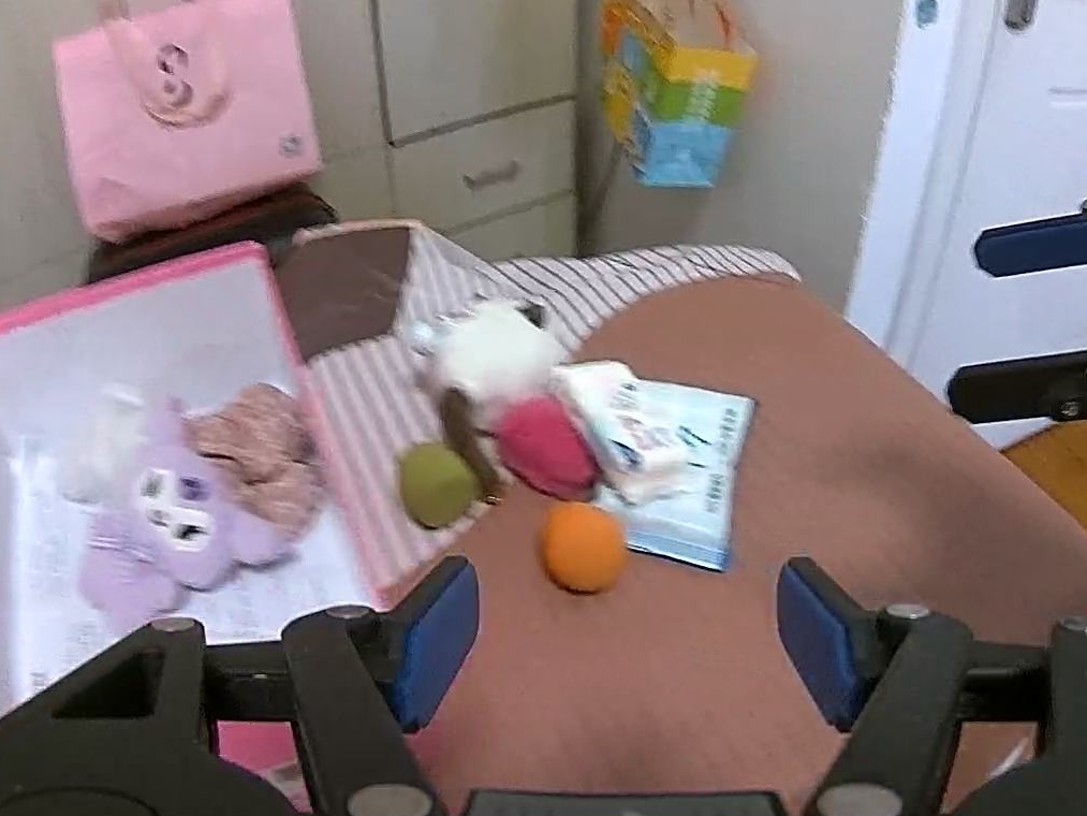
[INFO] the colourful bag camera distance: 89 cm.
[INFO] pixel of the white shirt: Not visible.
[INFO] pixel of the pink-brown scrunchie: <262, 433>
[INFO] the orange ball_width: 4 cm.
[INFO] green ball (x, y): <436, 481>
